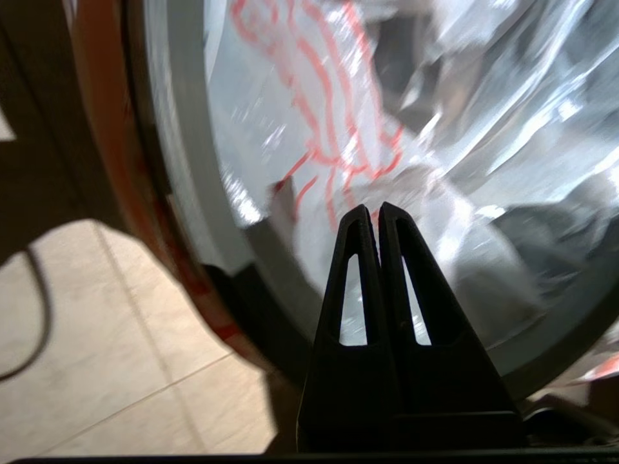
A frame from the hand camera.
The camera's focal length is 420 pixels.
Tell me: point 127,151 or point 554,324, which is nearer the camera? point 127,151
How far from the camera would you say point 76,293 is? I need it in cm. 36.0
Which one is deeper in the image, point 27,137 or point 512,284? point 27,137
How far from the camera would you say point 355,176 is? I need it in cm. 20.1
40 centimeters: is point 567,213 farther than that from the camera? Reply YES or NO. NO.
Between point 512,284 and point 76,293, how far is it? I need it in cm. 33.6
